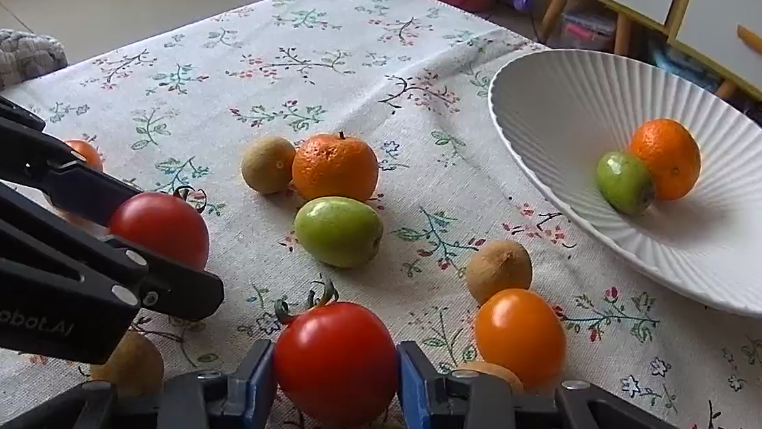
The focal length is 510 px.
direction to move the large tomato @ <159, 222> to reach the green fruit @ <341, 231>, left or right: right
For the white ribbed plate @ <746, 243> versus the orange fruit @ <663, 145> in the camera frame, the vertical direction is down.
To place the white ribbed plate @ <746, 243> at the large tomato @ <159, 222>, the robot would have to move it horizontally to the left in the image.
